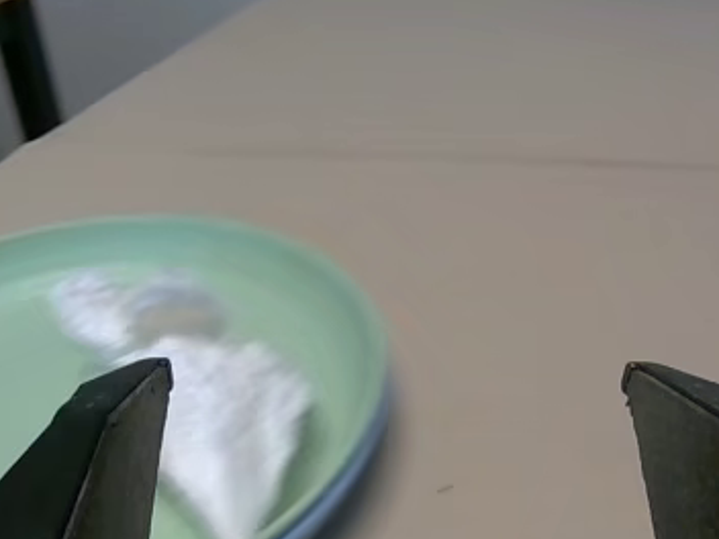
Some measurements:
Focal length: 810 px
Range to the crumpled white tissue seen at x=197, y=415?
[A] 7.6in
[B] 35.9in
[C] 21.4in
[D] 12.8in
A
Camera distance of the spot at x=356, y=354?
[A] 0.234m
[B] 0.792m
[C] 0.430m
A
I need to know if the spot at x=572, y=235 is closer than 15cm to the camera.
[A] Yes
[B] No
B
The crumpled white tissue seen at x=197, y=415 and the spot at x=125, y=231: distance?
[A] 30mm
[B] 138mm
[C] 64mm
B
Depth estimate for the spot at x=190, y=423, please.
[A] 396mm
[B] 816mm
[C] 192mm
C
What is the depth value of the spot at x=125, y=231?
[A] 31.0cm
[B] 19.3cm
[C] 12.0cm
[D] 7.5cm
A
